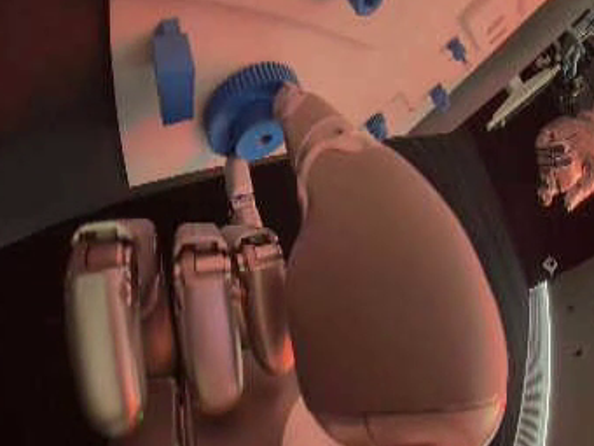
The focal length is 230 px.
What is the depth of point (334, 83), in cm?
15.5
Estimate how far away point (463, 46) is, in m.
0.174
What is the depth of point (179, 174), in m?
0.152
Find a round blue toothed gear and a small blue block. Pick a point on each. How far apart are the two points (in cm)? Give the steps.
Round blue toothed gear: pixel (240, 121), depth ≈ 11.8 cm
Small blue block: pixel (172, 53), depth ≈ 6.3 cm
Difference across the image ≈ 1.0 cm
Depth difference = 11.8 − 6.3 = 5.5 cm
Total distance = √(difference across the image² + depth difference²) = √(1.0² + 5.5²) = 5.6 cm
